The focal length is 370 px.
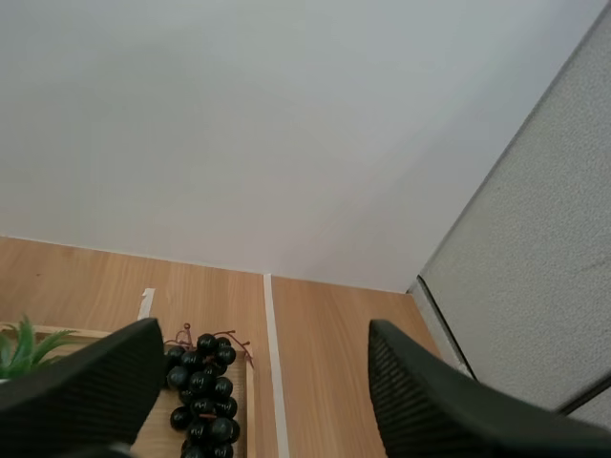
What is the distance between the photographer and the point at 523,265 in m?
0.475

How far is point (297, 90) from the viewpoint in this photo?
41.5cm

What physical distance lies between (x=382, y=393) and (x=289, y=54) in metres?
0.376

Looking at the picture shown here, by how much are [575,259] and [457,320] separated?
19.4cm

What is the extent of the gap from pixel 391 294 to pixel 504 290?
0.194 meters

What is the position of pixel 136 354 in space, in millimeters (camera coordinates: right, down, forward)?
(-45, 32, 97)

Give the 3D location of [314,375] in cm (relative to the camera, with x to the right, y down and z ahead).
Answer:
(0.8, 18.0, 46.6)

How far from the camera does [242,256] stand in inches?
21.82

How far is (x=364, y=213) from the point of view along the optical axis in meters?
0.541

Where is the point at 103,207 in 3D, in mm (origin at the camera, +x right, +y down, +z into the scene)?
(-261, -32, 470)

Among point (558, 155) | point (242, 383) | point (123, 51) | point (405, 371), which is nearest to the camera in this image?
point (405, 371)

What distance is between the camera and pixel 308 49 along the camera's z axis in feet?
1.280

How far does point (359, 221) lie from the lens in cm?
54.9

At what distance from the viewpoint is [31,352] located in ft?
1.050

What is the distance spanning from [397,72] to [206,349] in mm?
372

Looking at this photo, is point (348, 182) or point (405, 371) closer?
point (405, 371)

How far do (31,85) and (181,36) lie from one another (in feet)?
0.530

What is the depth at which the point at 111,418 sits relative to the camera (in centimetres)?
8.6

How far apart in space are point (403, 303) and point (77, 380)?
1.993 ft

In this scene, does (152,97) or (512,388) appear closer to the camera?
(152,97)

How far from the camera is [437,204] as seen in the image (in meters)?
0.555

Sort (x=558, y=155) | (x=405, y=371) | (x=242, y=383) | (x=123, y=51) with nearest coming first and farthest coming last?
(x=405, y=371) → (x=123, y=51) → (x=242, y=383) → (x=558, y=155)
